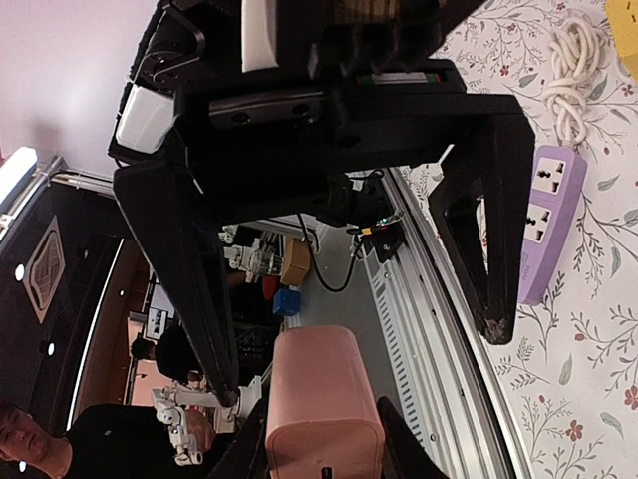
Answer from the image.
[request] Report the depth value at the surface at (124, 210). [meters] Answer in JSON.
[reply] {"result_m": 0.087}
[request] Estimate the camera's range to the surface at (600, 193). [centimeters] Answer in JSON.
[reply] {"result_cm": 24.3}
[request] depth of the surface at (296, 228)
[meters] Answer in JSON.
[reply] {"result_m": 0.908}
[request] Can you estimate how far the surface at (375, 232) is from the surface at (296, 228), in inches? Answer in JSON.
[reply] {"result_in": 14.0}
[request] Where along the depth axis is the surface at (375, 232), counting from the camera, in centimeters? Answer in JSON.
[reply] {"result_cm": 59.1}
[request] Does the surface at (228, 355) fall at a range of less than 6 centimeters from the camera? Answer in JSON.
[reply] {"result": false}
